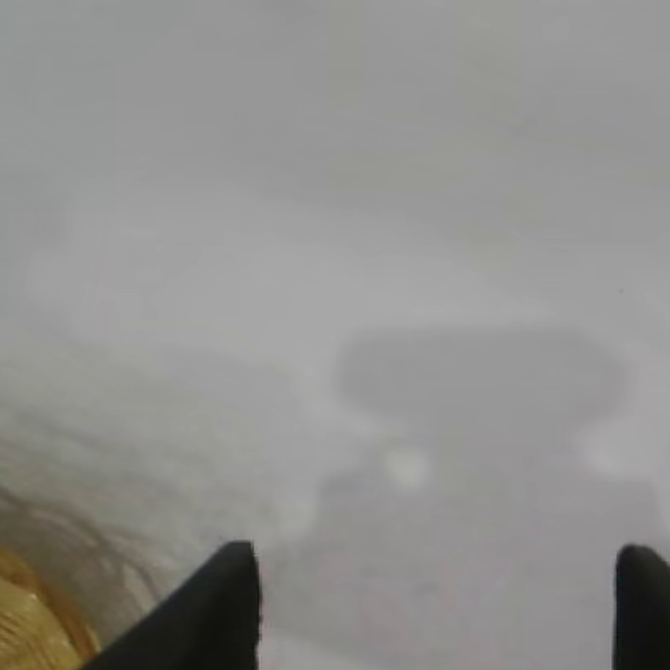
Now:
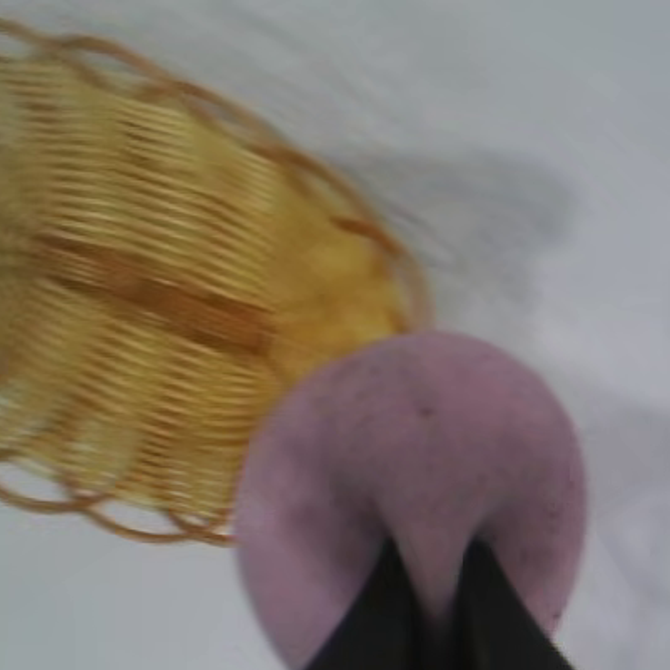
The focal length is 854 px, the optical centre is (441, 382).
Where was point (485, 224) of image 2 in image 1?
[188, 552]
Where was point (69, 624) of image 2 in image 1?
out of view
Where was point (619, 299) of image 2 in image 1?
[336, 594]
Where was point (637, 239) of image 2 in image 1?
[339, 530]
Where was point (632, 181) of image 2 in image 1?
[320, 475]
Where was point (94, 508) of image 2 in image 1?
out of view
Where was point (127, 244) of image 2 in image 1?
out of view
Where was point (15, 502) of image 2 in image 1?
out of view
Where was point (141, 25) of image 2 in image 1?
out of view
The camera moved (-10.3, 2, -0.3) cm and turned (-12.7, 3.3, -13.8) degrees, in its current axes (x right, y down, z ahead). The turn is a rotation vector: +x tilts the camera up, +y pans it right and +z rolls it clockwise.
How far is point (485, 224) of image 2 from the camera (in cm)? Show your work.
Same point in image 1: (188, 552)
Lens distortion: small
With the camera's turn undone = (188, 552) rotated by (12.7, -3.3, 13.8) degrees = (126, 292)
Parallax in x = 126 − 485 = -359 px
Pixels from centre = 126 − 441 = -315 px
Depth = (focal length × move right − pixels from centre × move ahead) ÷ parallax = (854 × (-10.3) − (-315) × (-0.3)) ÷ (-359) = (-8796.2 − 94.5) ÷ (-359) = -8890.7 ÷ (-359) = 24.8 cm
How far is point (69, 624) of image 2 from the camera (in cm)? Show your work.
Same point in image 1: out of view, so can't triangulate
Depth by eye ≈ 27.2 cm
